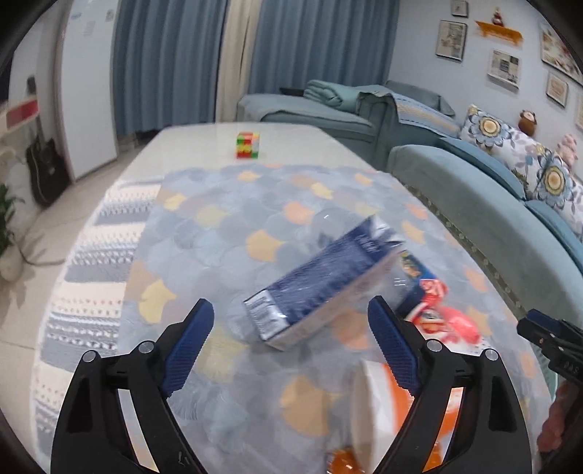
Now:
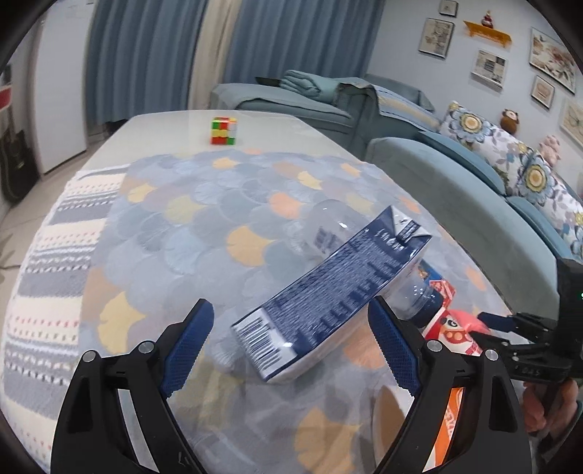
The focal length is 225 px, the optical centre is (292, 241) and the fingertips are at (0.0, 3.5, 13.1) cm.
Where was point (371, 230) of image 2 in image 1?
[353, 235]
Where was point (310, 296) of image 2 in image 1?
[302, 283]
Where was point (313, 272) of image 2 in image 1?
[306, 265]
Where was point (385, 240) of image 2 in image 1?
[362, 243]
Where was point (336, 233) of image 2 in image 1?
[334, 236]
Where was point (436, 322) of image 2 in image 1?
[416, 314]
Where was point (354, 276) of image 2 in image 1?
[336, 269]
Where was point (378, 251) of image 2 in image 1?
[355, 252]
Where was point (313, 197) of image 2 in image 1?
[324, 206]
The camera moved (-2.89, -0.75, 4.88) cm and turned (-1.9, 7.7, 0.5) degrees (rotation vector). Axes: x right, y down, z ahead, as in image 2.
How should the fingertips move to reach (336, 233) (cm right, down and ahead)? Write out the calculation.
In image 1: (334, 236)
Lens distortion: small
With the camera's turn undone = (334, 236) rotated by (1.9, -7.7, -0.5) degrees = (303, 228)
Parallax in x = 303 - 336 = -33 px
Pixels from centre = 303 - 292 = 11 px
Depth = (focal length * move right - pixels from centre * move ahead) / parallax = (225 * (-2.89) - 11 * 4.88) / (-33) = (-650.25 - 53.68) / (-33) = -703.93 / (-33) = 21.3 cm
Right of the camera = (x - centre x) * depth / focal length = (336 - 292) * 21.3 / 225 = 4.2 cm
Down from the camera = (y - centre y) * depth / focal length = (233 - 241) * 21.3 / 225 = -0.8 cm
From the fingertips = (right, down, depth) - fingertips = (4.2, -0.8, 21.3) - (0.0, 3.5, 13.1) = (4.2, -4.3, 8.2) cm
Between the fingers? no
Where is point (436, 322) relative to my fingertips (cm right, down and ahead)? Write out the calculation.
In image 1: (416, 314)
Lens distortion: too large to triangulate
Depth by eye ≈ 14.7 cm
Right of the camera ≈ 11.7 cm
Down from the camera ≈ 6.6 cm
From the fingertips = (right, down, depth) - fingertips = (11.7, 6.6, 14.7) - (0.0, 3.5, 13.1) = (11.7, 3.1, 1.6) cm
Between the fingers? no
